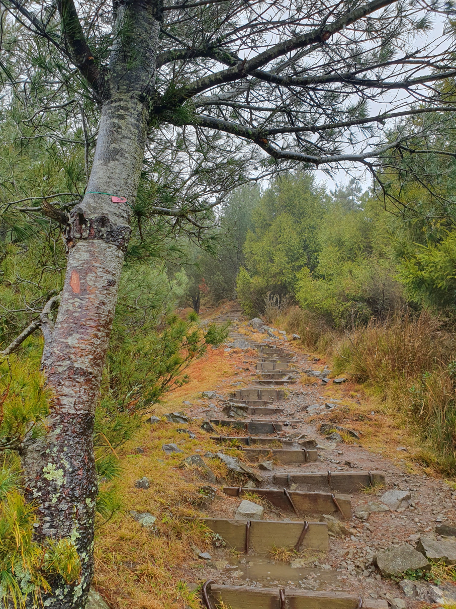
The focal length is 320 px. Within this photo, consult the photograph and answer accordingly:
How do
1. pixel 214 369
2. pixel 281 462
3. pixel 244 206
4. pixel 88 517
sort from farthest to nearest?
1. pixel 244 206
2. pixel 214 369
3. pixel 281 462
4. pixel 88 517

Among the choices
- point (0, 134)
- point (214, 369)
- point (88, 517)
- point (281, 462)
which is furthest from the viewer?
point (214, 369)

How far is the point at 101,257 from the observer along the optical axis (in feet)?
4.01

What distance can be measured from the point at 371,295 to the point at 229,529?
7.83 metres

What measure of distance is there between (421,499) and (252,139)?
3195 millimetres

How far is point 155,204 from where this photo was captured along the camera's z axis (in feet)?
6.20

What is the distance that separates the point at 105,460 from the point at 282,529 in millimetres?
1702

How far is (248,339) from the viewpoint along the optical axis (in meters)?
11.2

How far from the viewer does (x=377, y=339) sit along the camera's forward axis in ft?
18.9

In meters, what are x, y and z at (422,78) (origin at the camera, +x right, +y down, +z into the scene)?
(1.14, -1.32, 1.89)

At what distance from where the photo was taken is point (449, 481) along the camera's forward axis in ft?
9.77

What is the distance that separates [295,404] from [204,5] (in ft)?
18.0

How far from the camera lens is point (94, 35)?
59.7 inches

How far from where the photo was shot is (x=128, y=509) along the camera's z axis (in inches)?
85.7

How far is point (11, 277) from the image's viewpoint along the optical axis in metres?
2.05

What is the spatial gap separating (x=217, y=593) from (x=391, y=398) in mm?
3802

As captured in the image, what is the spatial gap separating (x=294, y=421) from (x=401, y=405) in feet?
4.90

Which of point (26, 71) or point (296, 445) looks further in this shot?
point (296, 445)

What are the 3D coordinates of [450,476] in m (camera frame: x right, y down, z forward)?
(2.10, 1.62, 3.05)

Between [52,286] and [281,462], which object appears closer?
[52,286]

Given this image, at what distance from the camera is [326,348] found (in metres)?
8.80

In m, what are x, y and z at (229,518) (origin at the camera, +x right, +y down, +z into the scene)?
(0.01, 1.56, 2.36)

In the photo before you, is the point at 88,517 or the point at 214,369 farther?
the point at 214,369
